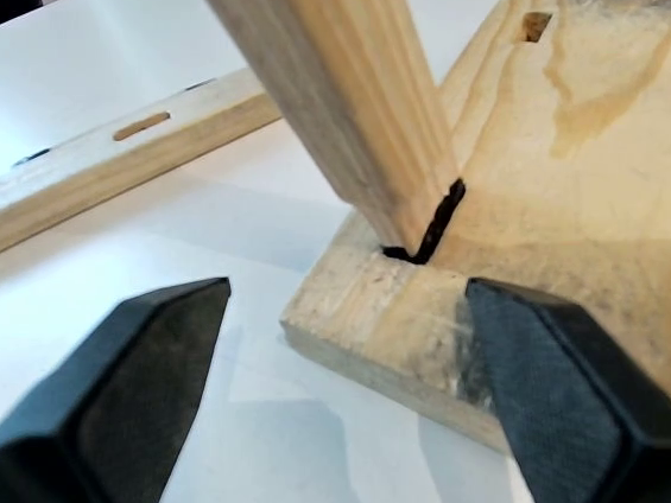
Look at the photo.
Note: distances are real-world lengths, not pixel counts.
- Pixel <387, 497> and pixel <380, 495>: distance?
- 0.002 meters
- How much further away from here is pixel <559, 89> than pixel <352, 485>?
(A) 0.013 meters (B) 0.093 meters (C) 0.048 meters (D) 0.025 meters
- C
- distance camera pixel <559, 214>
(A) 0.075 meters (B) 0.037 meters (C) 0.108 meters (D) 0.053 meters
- C
